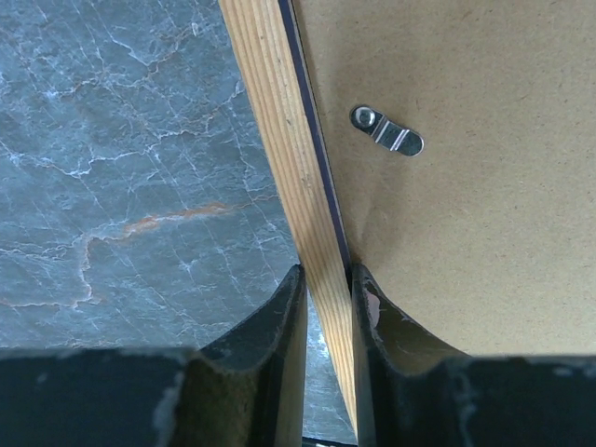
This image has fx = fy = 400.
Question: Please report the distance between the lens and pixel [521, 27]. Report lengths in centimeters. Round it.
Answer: 10 cm

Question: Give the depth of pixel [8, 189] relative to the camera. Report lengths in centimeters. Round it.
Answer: 18 cm

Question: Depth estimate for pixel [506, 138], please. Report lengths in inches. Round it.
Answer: 5 in

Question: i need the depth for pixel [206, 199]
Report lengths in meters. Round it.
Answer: 0.16 m

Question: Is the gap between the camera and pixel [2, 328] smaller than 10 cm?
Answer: no

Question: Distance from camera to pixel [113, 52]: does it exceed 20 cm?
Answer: no

